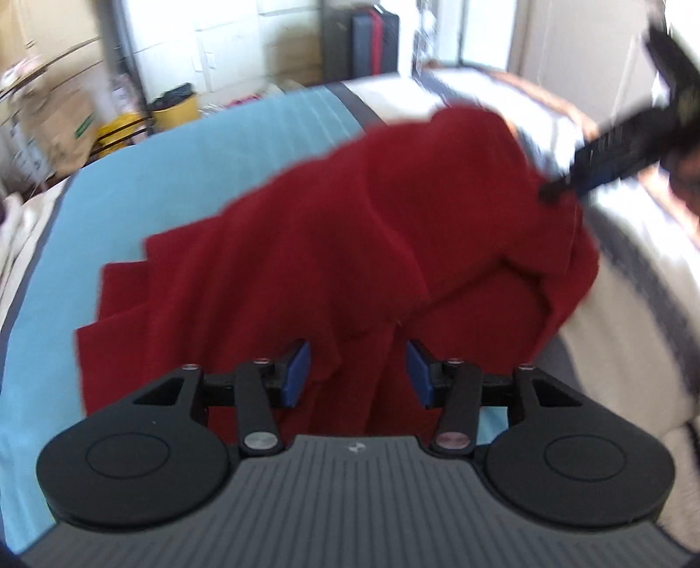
Is point (x=361, y=53) further away from the camera than point (x=104, y=112)? Answer yes or no.
no
From the camera's point of view, which is nearer: point (x=579, y=508) or point (x=278, y=390)?
point (x=579, y=508)
How far does the camera sit from point (x=276, y=67) (cm)?
156.5 cm
Checking: how far is point (x=174, y=50) from my camera right now (cm)?
117.9 cm
the depth at point (x=170, y=184) (cm)?
36.6 cm
Find the real distance, not the image one, between point (x=104, y=112) and point (x=361, y=53). (Unit: cm)
136.1 cm
Measure point (x=276, y=67) to point (x=170, y=184), straight line. (Unit: cm)
161.7 cm
How long would a straight line from point (x=579, y=508) to point (x=174, y=50) be (cm)?
190.0 cm
